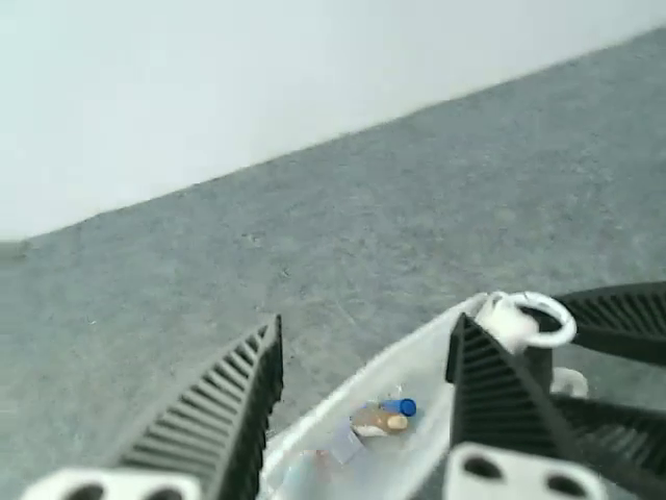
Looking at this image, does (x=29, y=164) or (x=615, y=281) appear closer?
(x=615, y=281)

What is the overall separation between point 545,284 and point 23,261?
1.607 ft

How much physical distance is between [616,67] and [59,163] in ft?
2.019

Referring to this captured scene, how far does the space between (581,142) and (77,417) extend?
1.662ft

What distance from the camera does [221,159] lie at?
548mm

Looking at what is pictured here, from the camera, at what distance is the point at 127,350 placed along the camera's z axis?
39.1 cm

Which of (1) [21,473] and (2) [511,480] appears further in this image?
(1) [21,473]

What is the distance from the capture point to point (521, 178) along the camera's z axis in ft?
1.454

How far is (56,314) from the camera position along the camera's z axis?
0.423 meters

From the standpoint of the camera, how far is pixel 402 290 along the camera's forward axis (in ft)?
1.279

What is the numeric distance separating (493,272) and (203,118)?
341 mm

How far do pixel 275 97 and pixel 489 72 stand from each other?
0.804 ft

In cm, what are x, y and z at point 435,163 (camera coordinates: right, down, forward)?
(10.4, -9.2, 47.1)

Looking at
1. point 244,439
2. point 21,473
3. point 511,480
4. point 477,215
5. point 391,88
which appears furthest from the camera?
point 391,88

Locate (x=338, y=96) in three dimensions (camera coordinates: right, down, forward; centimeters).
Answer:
(0.8, -17.8, 53.0)

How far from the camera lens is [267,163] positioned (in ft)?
1.659

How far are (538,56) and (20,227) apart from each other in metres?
0.621

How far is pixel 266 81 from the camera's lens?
50.1cm

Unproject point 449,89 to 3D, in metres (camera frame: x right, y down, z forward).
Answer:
(0.134, -0.189, 0.540)

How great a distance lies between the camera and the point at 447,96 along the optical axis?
0.534m

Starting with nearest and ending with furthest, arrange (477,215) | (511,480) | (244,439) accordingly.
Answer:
(511,480) → (244,439) → (477,215)

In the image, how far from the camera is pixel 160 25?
1.433 ft
